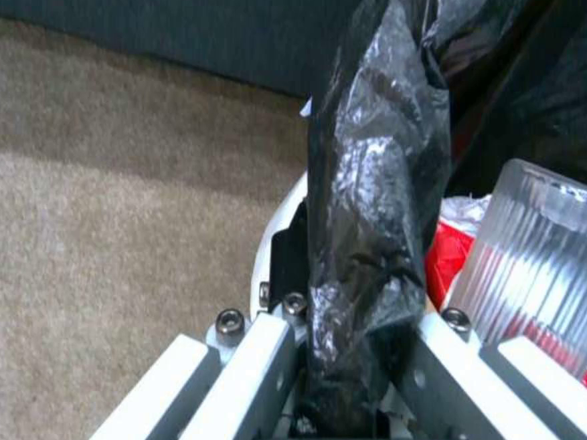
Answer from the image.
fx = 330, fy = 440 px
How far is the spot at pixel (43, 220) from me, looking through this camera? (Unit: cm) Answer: about 36.8 cm
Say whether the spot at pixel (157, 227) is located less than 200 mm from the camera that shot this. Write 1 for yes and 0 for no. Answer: 0
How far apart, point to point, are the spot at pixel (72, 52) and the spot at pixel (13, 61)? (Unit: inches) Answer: about 2.7 in
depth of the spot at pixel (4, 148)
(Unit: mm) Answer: about 377 mm
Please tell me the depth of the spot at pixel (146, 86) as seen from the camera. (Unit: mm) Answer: about 461 mm
